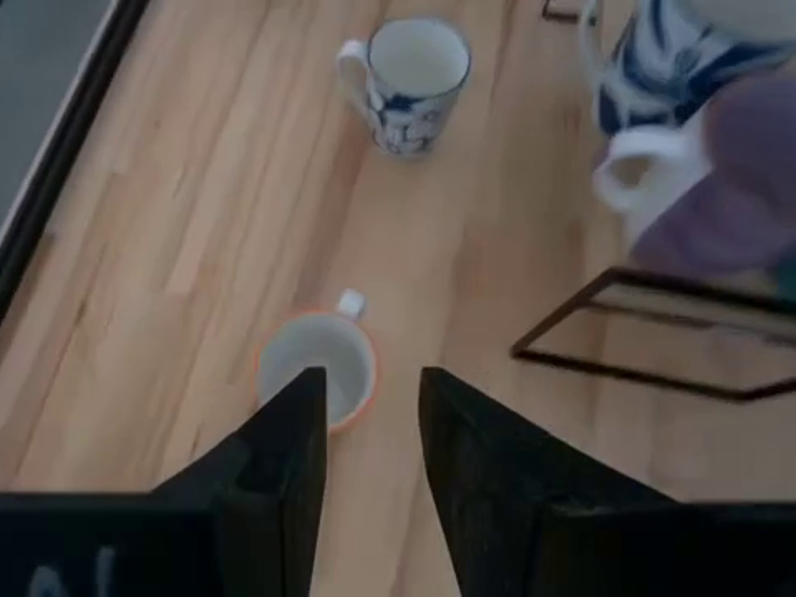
The orange-rimmed mug located at (320, 339) lies roughly 27 cm from the fingertips.
Along where the gripper points, the separation between its tips and the handle located at (645, 141) is 19 cm.
You point straight at the handle located at (645, 141) after moving 15 cm to the right and 4 cm up.
The forward offset of the blue-rimmed mug located at (413, 57) from the gripper's fingertips along the approach axis is 42 cm.
To aim the arm at the blue-rimmed mug located at (413, 57), jog it 6 cm to the right and 10 cm up.
For a straight-on approach to the blue mug located at (692, 42), shift the end effector 18 cm to the right and 9 cm up.
The approach depth from the fingertips to the blue mug located at (692, 42) is about 22 cm.
